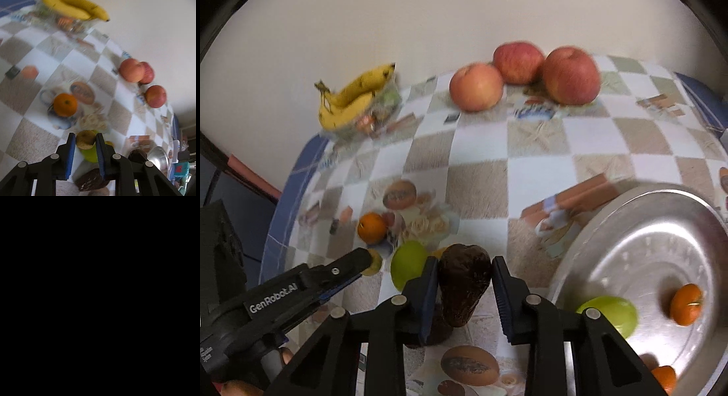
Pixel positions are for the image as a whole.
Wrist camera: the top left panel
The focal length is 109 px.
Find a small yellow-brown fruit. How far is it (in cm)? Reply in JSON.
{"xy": [85, 139], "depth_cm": 12.5}
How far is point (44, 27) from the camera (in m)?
0.214
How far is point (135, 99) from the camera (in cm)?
28.4
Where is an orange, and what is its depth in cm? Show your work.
Position in the image: (65, 104)
Edge pixels: (61, 117), (68, 93)
Apparent size = √((68 − 61)² + (117 − 93)²) = 25 px
Real size ≈ 3.6 cm
Distance = focal length × real size ÷ apparent size = 109 × 3.6 ÷ 25 = 15.7 cm
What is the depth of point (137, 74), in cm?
25.8
